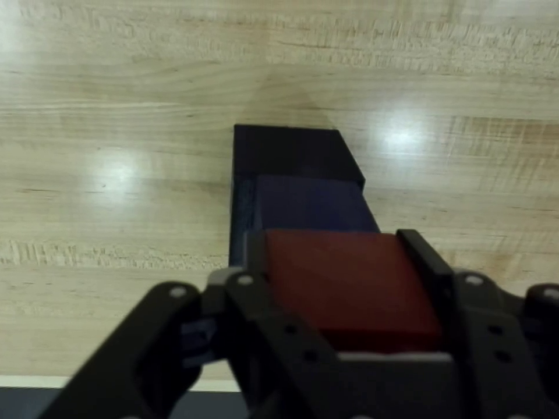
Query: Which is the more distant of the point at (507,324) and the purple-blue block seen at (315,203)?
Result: The purple-blue block seen at (315,203) is deeper.
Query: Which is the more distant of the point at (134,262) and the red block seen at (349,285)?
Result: The point at (134,262) is deeper.
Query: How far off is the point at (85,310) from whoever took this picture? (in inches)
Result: I'd estimate 13.4 inches.
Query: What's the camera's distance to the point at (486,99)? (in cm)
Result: It's roughly 26.8 centimetres from the lens.
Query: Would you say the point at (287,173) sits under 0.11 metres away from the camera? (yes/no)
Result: no
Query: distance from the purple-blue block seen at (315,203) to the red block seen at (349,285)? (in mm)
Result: approx 66 millimetres
